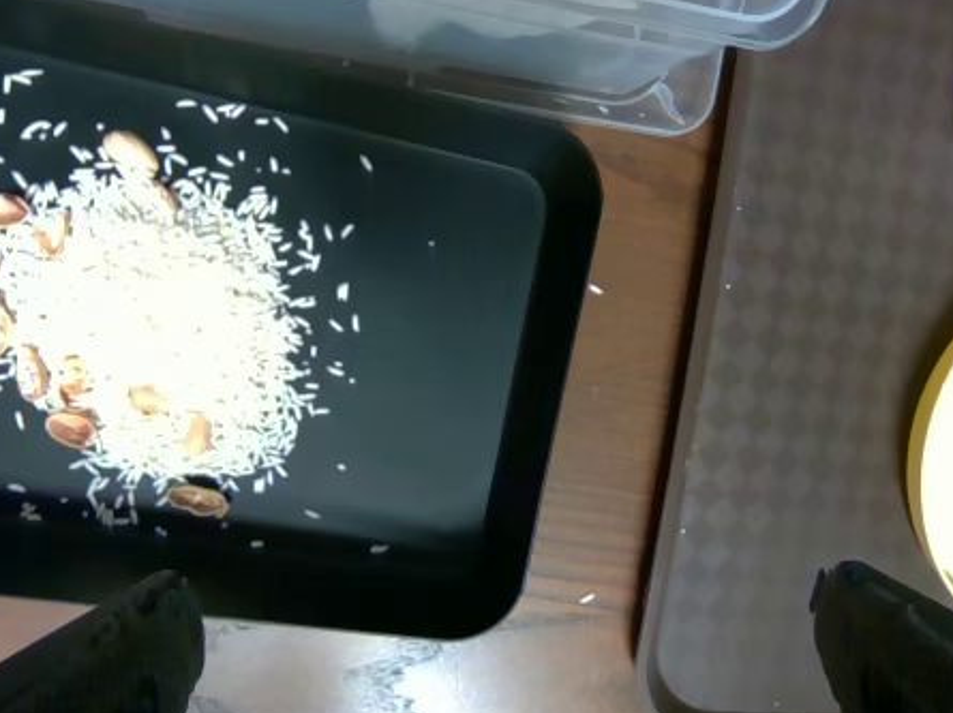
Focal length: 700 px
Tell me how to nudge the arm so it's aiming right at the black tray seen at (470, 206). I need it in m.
left: 0.012 m, up: 0.006 m
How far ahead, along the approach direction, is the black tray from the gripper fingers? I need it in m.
0.201 m
